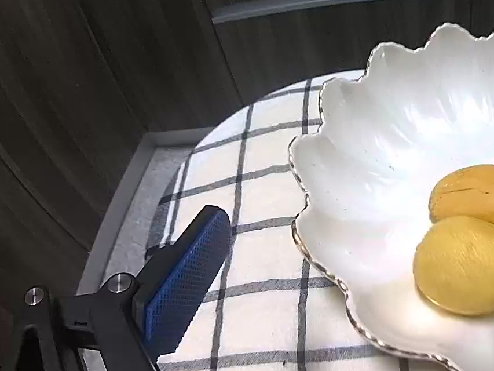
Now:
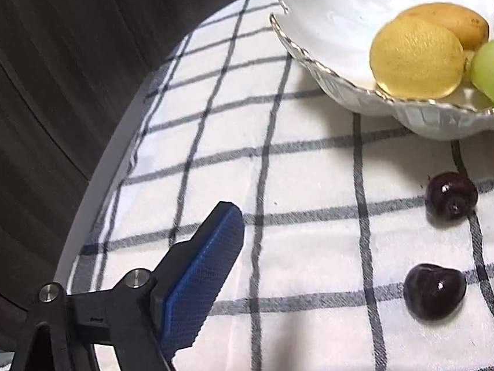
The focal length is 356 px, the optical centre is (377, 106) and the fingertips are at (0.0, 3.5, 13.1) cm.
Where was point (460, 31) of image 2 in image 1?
out of view
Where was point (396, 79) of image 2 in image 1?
[449, 305]
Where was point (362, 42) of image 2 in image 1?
[395, 208]
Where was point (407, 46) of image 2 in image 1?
[461, 275]
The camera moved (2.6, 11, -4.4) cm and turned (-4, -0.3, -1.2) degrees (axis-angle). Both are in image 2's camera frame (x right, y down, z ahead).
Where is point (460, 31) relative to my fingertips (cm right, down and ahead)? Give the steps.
Match in image 1: out of view, so can't triangulate
Depth by eye ~ 24.4 cm
Right of the camera ~ 5.9 cm
Down from the camera ~ -5.4 cm
Offset = (right, down, depth) - fingertips = (5.9, -5.4, 24.4) - (0.0, 3.5, 13.1) = (5.9, -8.9, 11.3) cm
Between the fingers? no
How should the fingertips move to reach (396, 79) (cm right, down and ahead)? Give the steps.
Match in image 1: (449, 305)
Lens distortion: too large to triangulate
Depth by eye ~ 21.5 cm
Right of the camera = (x - centre x) * depth / focal length = (396 - 377) * 21.5 / 356 = 1.1 cm
Down from the camera = (y - centre y) * depth / focal length = (79 - 106) * 21.5 / 356 = -1.6 cm
Offset = (right, down, depth) - fingertips = (1.1, -1.6, 21.5) - (0.0, 3.5, 13.1) = (1.1, -5.1, 8.4) cm
Between the fingers? no
